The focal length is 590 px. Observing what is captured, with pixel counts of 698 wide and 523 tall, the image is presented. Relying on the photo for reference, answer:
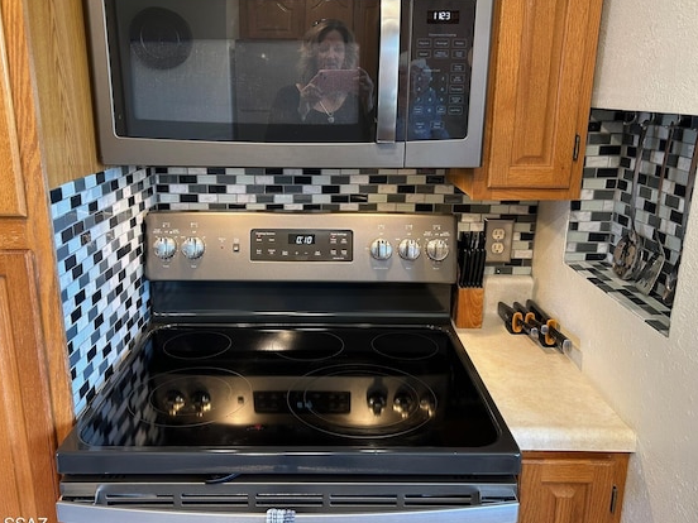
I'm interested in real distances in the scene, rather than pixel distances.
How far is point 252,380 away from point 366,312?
1.38 feet

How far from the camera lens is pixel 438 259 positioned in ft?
5.15

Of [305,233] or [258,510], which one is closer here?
[258,510]

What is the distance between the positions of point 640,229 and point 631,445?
0.48 metres

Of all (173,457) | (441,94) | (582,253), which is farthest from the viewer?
(582,253)

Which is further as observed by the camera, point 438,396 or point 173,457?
point 438,396

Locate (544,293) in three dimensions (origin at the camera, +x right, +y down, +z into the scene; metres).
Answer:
(0.52, 0.09, 1.60)

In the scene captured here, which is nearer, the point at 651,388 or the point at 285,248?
the point at 651,388

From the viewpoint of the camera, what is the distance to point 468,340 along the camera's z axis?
1561 mm

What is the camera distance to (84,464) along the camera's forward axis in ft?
3.40

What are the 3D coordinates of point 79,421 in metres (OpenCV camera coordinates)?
(-0.52, 0.31, 1.12)

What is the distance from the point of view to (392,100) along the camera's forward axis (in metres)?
1.20

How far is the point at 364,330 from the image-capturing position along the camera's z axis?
1.62m

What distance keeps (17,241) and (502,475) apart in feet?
3.11

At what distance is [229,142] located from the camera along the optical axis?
1228 mm

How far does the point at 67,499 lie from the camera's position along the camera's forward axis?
1.05m

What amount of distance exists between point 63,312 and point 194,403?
0.35 m

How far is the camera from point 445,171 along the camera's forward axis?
1600 mm

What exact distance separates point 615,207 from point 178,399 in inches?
43.5

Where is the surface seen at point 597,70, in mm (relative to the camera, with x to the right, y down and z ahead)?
(530, -410, 1272)

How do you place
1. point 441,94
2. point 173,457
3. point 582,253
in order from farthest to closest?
1. point 582,253
2. point 441,94
3. point 173,457

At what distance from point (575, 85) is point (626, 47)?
0.38ft

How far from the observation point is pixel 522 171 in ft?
4.27
